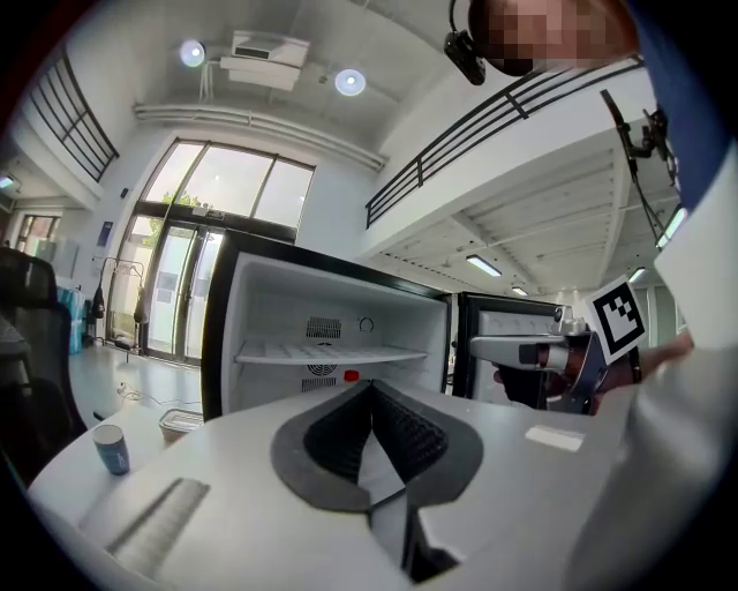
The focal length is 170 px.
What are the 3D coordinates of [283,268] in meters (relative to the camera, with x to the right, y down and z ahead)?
(-0.097, -0.029, 0.182)

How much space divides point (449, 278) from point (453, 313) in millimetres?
4270

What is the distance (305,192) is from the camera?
3346 mm

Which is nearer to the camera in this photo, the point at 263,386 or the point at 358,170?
the point at 263,386

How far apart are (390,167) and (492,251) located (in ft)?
8.682

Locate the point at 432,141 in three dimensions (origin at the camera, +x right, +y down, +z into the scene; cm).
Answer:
(96.3, -234.7, 206.9)

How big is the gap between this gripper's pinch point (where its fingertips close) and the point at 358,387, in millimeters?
22

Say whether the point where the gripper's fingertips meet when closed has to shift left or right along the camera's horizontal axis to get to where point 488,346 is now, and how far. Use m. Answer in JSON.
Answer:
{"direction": "right", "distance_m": 0.121}

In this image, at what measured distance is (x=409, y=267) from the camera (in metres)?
3.836

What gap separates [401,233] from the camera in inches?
91.34

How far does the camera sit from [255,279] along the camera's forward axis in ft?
0.700

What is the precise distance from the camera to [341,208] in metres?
3.403

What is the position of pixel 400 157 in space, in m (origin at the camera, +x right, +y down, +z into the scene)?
(0.608, -2.719, 2.904)

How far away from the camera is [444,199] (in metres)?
1.635

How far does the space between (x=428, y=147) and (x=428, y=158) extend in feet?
1.024

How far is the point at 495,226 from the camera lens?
2.144 m

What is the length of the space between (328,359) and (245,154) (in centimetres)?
486.2

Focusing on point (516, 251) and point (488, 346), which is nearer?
point (488, 346)

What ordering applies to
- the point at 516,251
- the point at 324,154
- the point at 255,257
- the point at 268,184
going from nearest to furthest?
the point at 255,257
the point at 516,251
the point at 268,184
the point at 324,154

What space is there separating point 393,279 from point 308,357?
17.5cm

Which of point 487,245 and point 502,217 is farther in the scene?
point 487,245

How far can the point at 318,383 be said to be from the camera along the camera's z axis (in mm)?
392

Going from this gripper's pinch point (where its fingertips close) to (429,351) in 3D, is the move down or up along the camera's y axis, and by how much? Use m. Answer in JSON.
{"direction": "down", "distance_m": 0.073}

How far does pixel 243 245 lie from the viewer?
0.517 feet

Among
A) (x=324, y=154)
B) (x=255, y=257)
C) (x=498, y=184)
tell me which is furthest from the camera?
(x=324, y=154)

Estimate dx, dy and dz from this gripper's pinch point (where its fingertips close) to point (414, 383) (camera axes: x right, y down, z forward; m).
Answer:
(0.097, 0.156, 0.267)

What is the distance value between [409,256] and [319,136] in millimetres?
3314
